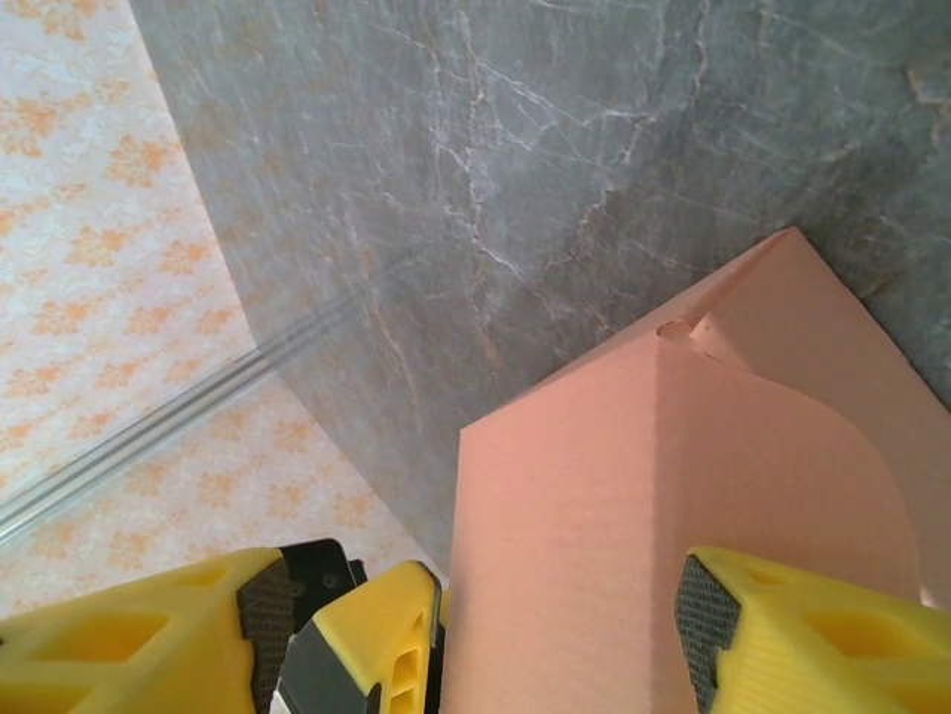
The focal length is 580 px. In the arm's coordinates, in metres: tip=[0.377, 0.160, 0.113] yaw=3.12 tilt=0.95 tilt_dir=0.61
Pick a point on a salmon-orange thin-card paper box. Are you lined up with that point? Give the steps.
Salmon-orange thin-card paper box: at (754, 420)
Spot straight below the gripper: (622, 445)
Error right in the picture ≈ 0.014 m
Error up in the picture ≈ 0.005 m
Picture right, in the arm's axes = (cos(yaw), sin(yaw)) = (cos(3.12), sin(3.12)) = (-1.000, 0.022)
Picture up, in the arm's axes = (-sin(yaw), cos(yaw)) = (-0.022, -1.000)
Move = error right × picture right + error up × picture up = 0.014 × (-1.000, 0.022) + 0.005 × (-0.022, -1.000) = (-0.014, -0.005) m
New position = tip + move = (0.377, 0.160) + (-0.014, -0.005) = (0.363, 0.155) m
Distance to move = √((-0.014)² + (-0.005)²) = 0.015 m
Lined up (within 0.02 m)? 0.015 < 0.02, so yes
